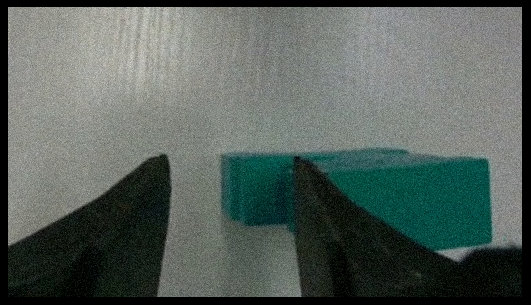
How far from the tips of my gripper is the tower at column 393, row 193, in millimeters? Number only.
47
